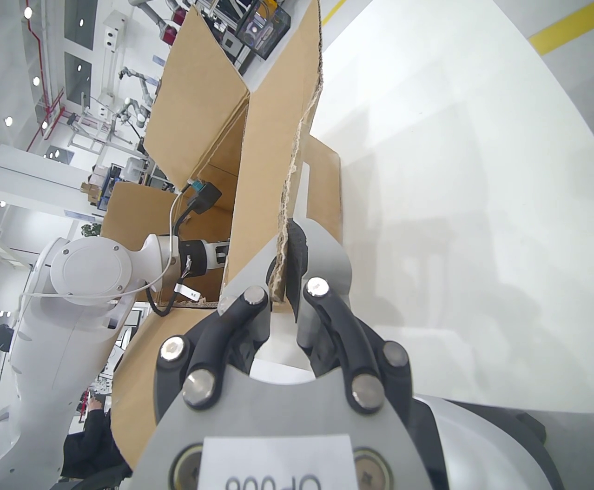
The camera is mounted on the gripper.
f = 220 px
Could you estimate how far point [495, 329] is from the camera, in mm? approx. 169 millimeters
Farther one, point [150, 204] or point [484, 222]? point [150, 204]
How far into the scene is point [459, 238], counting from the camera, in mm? approx. 201 millimeters
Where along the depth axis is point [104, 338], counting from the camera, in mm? approx. 253 millimeters
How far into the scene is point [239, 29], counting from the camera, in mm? approx. 2143 millimeters
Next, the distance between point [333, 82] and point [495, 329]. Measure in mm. approx. 431 millimeters
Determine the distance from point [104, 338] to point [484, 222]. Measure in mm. approx. 420 millimeters
